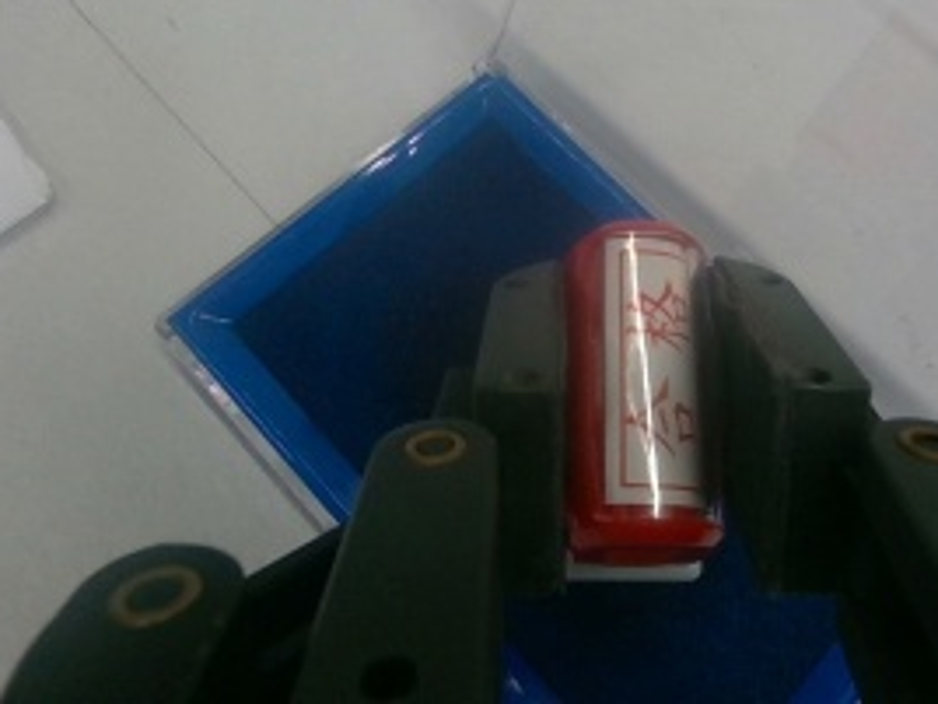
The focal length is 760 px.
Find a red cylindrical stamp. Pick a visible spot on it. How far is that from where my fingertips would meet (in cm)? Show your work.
Where the fingertips would meet: pixel (629, 327), depth ≈ 11.2 cm
Red cylindrical stamp: pixel (645, 520), depth ≈ 8.7 cm
Ahead = object depth − fingertip depth = 8.7 − 11.2 = -2.5 cm
Right of the fingertips ≈ 0.0 cm
Down from the fingertips ≈ 2.1 cm
Straight-line distance = √(ahead² + right² + down²) = √((-2.5)² + 0.0² + 2.1²) = 3.3 cm
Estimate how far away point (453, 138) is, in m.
0.16
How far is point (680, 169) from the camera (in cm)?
17.6
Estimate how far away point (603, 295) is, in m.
0.10
